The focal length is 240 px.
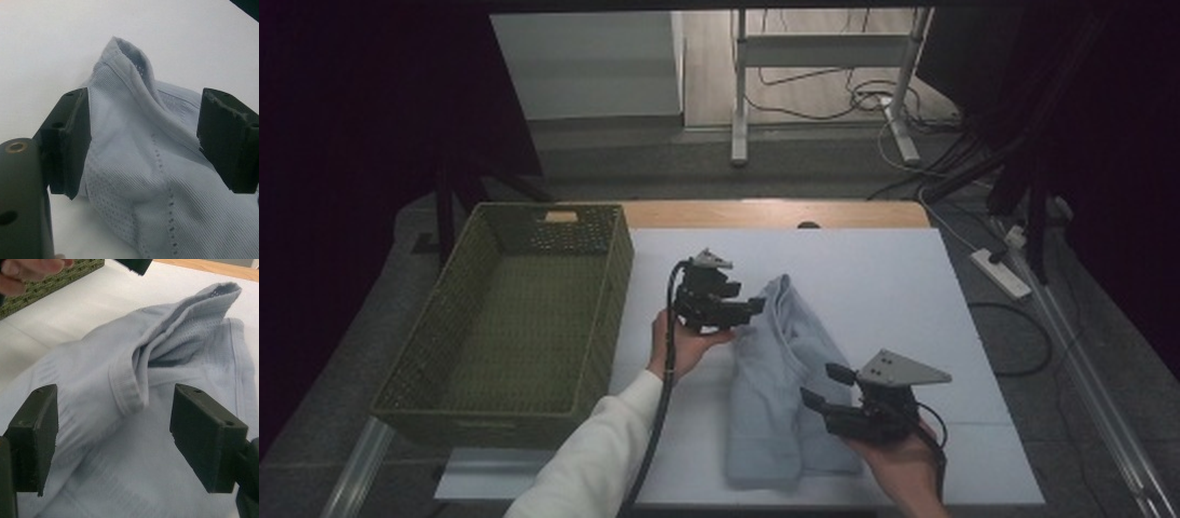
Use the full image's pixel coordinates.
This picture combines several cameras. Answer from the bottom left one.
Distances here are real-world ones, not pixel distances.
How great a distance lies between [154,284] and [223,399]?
0.849 feet

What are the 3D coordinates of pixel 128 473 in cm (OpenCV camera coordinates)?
(-0.2, 6.4, 17.9)

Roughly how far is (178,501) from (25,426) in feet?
0.454

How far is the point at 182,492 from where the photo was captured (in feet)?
0.564

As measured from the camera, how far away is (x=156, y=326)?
0.713ft

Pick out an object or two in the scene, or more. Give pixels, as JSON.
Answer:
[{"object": "cloth", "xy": [92, 367]}]

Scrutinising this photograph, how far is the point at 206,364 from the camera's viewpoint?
255mm

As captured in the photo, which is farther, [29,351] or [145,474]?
[29,351]

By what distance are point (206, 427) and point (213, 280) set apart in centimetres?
39.2

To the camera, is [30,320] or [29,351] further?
[30,320]

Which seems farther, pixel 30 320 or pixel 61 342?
pixel 30 320

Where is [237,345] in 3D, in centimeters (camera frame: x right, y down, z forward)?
(11.4, -4.6, 27.0)

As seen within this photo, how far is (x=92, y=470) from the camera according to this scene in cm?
18.0

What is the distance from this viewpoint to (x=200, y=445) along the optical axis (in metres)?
0.086

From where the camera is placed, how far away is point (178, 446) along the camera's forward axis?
100mm

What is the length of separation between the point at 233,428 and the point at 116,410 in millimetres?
101

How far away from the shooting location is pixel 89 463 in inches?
7.21

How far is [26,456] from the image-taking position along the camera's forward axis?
0.219 ft
